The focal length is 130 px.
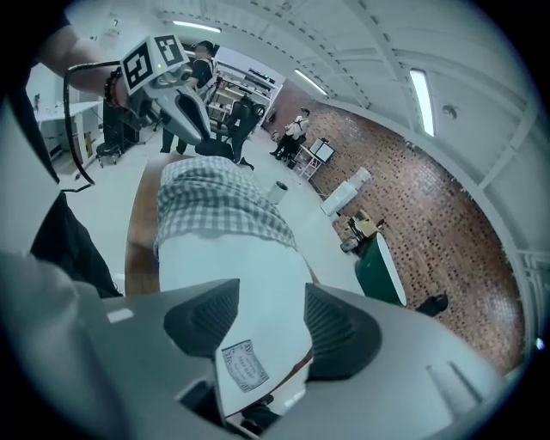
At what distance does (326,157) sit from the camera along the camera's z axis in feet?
10.93

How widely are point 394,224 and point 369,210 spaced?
25.46 inches

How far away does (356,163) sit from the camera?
2863 millimetres

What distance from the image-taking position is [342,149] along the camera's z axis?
3.16 metres

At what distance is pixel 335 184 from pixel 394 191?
149.5 cm

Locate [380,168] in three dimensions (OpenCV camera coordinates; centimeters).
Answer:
(238.3, -113.8, 239.9)

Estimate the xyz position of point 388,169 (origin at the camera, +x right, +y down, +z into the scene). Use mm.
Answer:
(2487, -1087, 2260)

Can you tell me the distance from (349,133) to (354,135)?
0.592 ft

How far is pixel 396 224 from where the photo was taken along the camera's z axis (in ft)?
6.82

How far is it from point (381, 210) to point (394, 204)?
11.28 inches

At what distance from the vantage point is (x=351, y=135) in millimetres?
2926

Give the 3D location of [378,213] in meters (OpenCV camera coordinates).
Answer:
(2.226, -0.112, 2.398)

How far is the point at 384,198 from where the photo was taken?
232.0cm

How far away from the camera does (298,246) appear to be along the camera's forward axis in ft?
5.75

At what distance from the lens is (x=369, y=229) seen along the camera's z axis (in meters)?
2.23

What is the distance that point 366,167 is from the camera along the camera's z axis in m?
2.66
